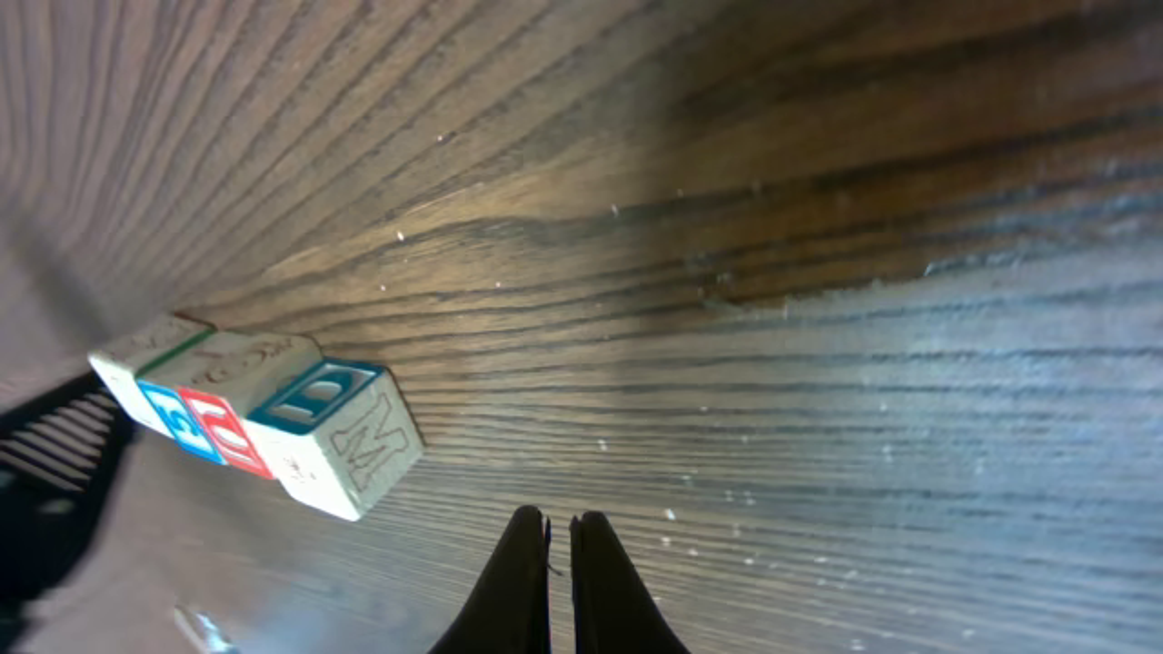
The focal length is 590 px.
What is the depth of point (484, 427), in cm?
15.6
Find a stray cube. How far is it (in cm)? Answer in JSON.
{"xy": [333, 427], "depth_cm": 14.8}
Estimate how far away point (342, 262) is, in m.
0.147
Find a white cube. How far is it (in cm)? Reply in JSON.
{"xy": [139, 351], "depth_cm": 19.8}
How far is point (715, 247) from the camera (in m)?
0.093
